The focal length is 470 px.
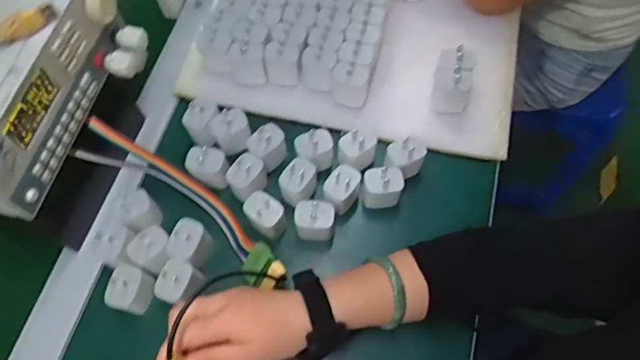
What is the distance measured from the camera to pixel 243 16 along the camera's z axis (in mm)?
575

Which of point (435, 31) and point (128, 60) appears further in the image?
point (435, 31)

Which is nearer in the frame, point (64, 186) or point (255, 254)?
point (255, 254)

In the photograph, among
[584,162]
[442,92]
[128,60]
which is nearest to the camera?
[128,60]

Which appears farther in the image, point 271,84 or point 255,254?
point 271,84

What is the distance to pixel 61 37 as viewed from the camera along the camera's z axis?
399 mm

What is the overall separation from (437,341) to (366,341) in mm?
72

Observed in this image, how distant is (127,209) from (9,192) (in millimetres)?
116

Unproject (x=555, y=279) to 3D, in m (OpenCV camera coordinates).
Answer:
(0.222, 0.094, 0.445)

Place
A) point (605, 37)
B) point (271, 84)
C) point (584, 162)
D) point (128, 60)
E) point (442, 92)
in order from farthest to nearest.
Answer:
point (584, 162) → point (605, 37) → point (271, 84) → point (442, 92) → point (128, 60)

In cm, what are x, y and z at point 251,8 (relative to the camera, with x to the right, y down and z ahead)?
(-8.5, -21.0, 57.9)

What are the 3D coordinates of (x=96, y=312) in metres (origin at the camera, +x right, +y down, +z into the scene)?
(-0.236, 0.140, 0.500)

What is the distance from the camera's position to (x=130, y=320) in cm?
50.2

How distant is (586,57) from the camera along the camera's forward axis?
75.2 cm

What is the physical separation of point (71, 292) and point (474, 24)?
579 millimetres

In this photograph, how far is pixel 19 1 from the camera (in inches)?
15.83

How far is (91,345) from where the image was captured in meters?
0.484

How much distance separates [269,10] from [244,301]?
1.173 feet

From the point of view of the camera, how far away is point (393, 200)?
1.731ft

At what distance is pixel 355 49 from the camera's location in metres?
0.543

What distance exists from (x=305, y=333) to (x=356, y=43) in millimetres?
326

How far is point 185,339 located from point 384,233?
0.249 m

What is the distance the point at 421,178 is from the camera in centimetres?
55.2
